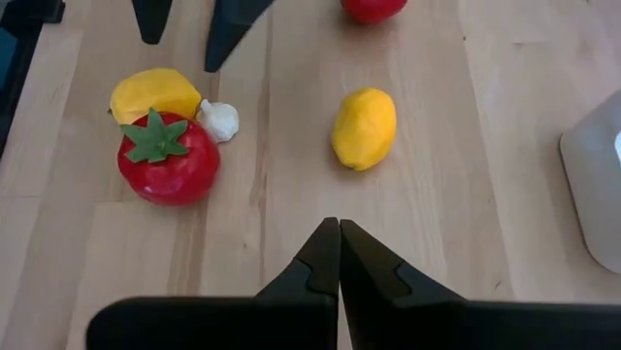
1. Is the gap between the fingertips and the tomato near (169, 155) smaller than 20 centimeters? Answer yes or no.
yes
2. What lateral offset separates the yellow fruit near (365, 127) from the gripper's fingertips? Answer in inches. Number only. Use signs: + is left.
-1.1
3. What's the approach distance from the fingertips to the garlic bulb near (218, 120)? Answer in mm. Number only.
158
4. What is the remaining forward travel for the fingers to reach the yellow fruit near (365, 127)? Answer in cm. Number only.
12.9
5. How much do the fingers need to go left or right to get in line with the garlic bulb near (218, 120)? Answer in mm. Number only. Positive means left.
86
